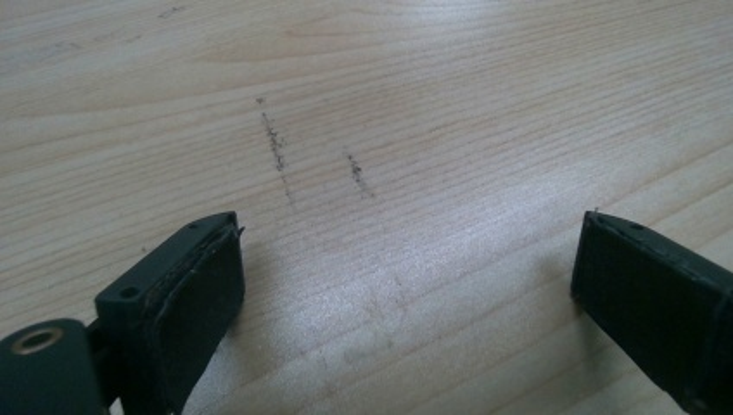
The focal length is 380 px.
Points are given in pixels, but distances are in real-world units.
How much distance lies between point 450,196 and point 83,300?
0.105 meters

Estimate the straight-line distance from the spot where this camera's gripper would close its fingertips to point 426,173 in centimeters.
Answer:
2.0

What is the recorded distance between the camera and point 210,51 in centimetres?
13.5

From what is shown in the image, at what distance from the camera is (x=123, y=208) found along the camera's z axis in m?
0.111

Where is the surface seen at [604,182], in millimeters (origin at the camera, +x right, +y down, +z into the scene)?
(71, -8, 112)

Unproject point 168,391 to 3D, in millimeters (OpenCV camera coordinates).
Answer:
(-32, 30, 61)

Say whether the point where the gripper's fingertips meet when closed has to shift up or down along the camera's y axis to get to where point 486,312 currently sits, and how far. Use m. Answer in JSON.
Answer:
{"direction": "down", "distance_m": 0.020}

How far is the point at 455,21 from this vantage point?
14.0cm

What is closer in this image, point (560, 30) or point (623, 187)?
point (623, 187)

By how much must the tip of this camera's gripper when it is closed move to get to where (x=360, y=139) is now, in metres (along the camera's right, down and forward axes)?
(-0.012, -0.029, 0.006)

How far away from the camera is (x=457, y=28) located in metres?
0.138

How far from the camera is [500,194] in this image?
111mm

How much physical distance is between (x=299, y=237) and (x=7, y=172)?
0.314 ft

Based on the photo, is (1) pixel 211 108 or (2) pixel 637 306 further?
(1) pixel 211 108

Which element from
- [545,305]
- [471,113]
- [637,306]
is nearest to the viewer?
[637,306]

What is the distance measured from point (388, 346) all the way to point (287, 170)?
0.059 meters

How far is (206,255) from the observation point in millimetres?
72

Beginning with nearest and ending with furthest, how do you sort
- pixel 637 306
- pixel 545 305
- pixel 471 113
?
pixel 637 306 → pixel 545 305 → pixel 471 113

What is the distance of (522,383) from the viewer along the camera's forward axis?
0.091 metres

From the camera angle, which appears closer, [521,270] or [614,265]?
[614,265]

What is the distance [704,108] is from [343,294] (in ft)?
0.433

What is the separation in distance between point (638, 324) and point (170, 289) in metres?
0.085

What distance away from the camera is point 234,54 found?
0.135 metres

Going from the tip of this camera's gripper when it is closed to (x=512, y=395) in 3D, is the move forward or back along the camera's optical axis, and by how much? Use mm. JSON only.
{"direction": "back", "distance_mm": 24}

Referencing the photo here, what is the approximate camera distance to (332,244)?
0.106 meters

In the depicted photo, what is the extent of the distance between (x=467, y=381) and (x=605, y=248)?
0.044 m

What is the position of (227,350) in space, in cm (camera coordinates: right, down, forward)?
(-3.5, 3.6, 9.5)
